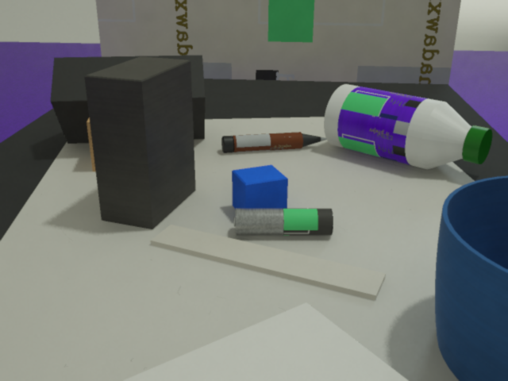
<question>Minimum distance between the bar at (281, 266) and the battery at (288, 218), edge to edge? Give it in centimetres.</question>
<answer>0.6</answer>
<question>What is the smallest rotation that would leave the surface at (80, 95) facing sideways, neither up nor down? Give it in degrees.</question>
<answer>51</answer>
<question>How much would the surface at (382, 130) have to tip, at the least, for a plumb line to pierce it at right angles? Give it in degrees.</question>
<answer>82</answer>
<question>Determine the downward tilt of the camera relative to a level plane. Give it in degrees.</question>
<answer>24</answer>
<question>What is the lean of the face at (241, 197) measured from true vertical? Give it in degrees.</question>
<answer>0</answer>
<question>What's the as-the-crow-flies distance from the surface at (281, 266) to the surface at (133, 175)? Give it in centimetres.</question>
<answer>11.7</answer>
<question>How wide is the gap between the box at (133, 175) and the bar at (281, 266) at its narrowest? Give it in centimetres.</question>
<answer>1.0</answer>
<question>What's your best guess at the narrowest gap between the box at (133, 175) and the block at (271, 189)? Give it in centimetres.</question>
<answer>3.8</answer>
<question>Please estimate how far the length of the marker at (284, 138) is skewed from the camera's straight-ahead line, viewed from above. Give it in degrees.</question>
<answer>79</answer>
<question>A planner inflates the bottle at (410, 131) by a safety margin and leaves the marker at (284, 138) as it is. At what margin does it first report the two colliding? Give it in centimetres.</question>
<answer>0.5</answer>
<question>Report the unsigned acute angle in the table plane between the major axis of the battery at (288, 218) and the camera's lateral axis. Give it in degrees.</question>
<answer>0</answer>
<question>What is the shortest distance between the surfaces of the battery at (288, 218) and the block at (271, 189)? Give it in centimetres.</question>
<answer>0.7</answer>
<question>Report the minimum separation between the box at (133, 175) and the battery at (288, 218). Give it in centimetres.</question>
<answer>5.3</answer>
